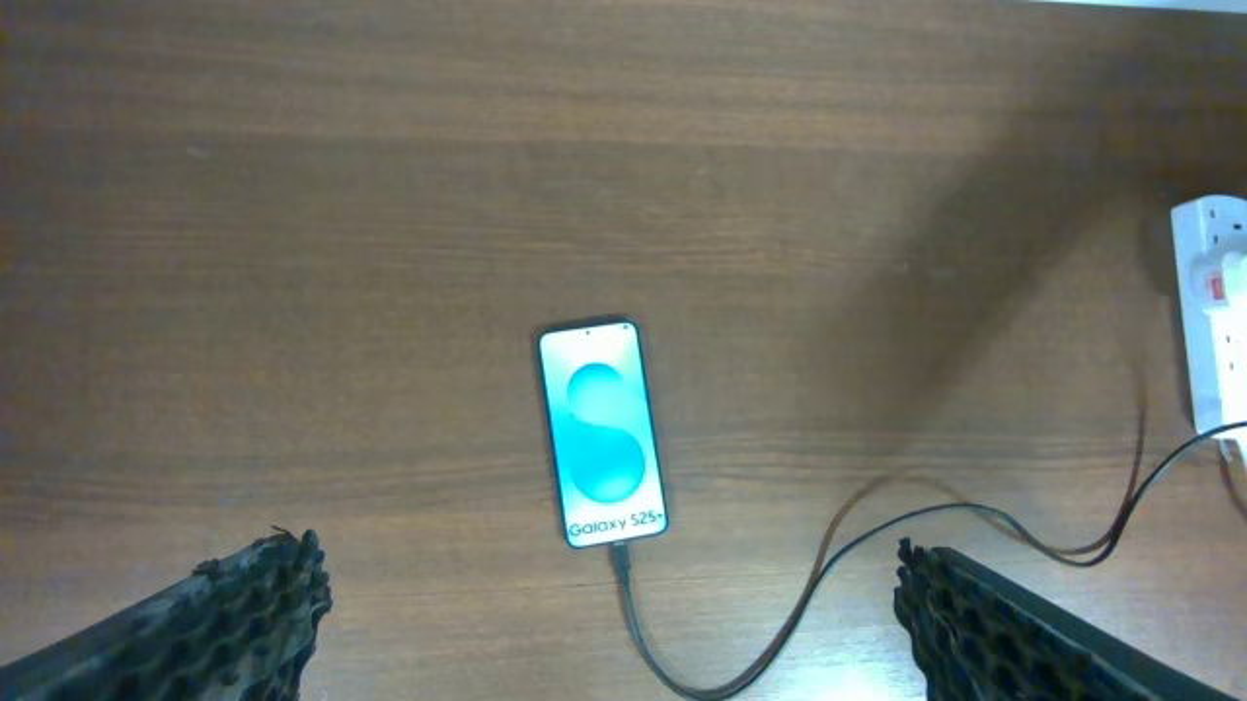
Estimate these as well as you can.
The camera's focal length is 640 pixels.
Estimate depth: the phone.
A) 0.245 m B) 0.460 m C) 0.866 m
B)

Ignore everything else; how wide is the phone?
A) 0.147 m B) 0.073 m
B)

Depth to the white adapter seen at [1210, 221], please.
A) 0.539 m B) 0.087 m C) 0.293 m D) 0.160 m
A)

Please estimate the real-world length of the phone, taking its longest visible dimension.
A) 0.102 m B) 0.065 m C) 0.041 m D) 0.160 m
D)

